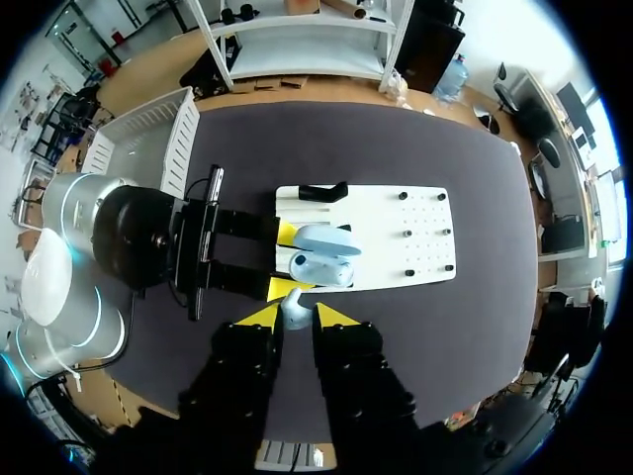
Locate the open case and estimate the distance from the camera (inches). [322, 268], 5.7 in
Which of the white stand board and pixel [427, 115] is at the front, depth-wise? white stand board
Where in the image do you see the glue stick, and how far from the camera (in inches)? No glue stick in view.
